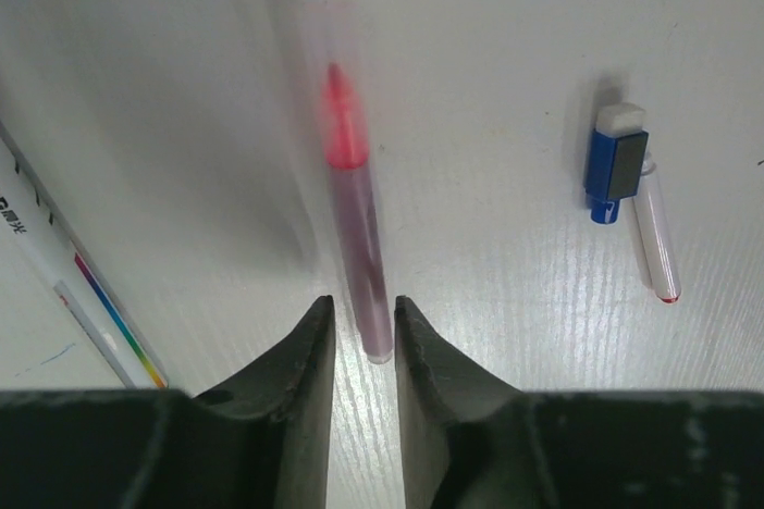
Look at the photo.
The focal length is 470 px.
> Tracing a straight line with your finger from the blue cap at (x=617, y=161) toward the pinkish-red pen at (x=355, y=216), do you move left or right?
left
> If a photographer sorted just the thin red-tipped pen at (x=658, y=244) and the white pen at (x=49, y=248) into near and far layers, would the white pen at (x=49, y=248) go in the background or the foreground?
the foreground
> Suppose a light puff of air blows the blue cap at (x=617, y=161) slightly toward the camera's right. Do the blue cap at (x=617, y=161) and the pinkish-red pen at (x=355, y=216) end up further apart or closer together?
further apart
> In a horizontally flipped copy of this photo, which side of the thin red-tipped pen at (x=658, y=244) would the white pen at (x=49, y=248) be on: right or left?
right
> Which way does the white pen at (x=49, y=248) slide in the picture if it's pulled toward the thin red-tipped pen at (x=658, y=244), right or left?
right
